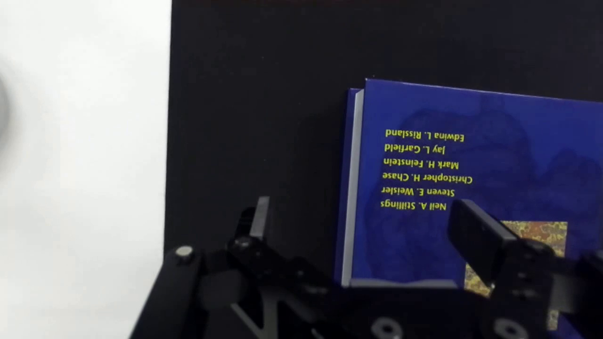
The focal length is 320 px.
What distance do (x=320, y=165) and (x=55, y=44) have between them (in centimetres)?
17.5

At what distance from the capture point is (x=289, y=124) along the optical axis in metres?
0.215

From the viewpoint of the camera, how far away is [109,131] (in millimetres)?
197

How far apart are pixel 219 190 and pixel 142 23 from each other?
4.43 inches

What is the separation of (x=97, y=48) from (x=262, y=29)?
0.100 metres

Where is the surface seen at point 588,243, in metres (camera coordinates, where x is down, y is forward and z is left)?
(0.050, 0.218, -0.197)

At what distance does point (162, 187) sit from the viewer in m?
0.205

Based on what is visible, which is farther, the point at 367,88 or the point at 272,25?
the point at 272,25

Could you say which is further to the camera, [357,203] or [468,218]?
[357,203]

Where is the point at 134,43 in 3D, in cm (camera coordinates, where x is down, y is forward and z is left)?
(-7.7, 19.6, 9.8)

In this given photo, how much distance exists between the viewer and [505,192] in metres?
0.204

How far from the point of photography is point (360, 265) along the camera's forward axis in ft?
0.624

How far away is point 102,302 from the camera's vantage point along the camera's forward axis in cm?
20.3

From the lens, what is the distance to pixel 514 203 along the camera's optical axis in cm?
20.5

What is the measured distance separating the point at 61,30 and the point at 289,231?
0.184 metres

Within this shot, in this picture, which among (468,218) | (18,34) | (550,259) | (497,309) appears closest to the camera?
(497,309)

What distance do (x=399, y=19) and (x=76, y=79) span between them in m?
0.210

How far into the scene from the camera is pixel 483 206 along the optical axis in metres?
0.201

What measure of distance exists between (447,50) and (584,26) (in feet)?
0.390

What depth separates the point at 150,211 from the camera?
204 mm

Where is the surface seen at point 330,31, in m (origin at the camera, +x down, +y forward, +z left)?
(-0.092, 0.216, -0.023)

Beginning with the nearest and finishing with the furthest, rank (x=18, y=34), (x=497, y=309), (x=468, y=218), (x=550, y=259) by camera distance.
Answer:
1. (x=497, y=309)
2. (x=550, y=259)
3. (x=468, y=218)
4. (x=18, y=34)
